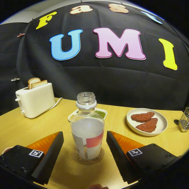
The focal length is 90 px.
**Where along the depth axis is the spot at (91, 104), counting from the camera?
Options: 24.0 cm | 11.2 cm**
11.2 cm

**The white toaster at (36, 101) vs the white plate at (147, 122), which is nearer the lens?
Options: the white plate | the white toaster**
the white plate

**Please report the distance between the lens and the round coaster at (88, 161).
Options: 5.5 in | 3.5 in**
5.5 in

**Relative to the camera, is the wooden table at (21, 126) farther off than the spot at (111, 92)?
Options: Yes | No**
No

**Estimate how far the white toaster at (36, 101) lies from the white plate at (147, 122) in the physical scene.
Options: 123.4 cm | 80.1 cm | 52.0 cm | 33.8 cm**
52.0 cm

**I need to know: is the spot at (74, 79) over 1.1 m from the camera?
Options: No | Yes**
No

